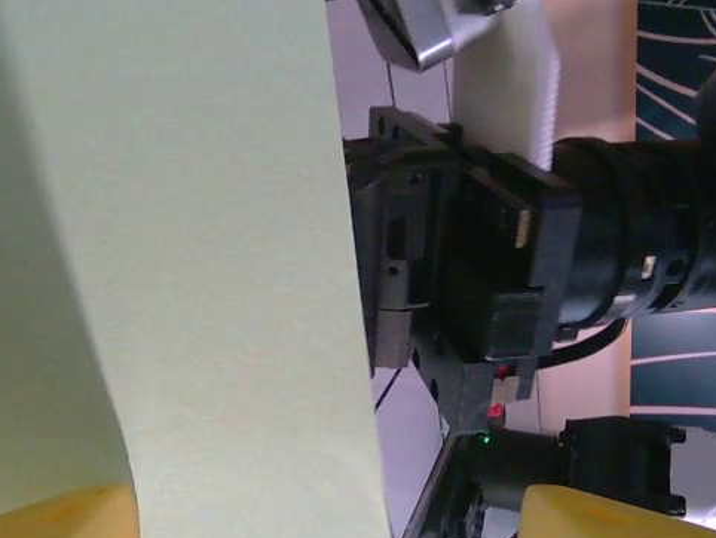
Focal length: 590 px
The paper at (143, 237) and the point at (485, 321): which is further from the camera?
point at (485, 321)
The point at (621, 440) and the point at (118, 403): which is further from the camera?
point at (621, 440)
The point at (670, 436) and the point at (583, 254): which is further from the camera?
point at (670, 436)
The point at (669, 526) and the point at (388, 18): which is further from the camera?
point at (388, 18)
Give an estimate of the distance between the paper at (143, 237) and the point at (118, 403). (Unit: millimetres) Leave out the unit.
27
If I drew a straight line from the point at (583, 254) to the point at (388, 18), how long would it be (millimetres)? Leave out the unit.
82
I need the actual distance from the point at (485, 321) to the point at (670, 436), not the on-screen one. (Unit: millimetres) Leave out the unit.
339
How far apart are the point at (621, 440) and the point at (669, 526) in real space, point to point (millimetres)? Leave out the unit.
374
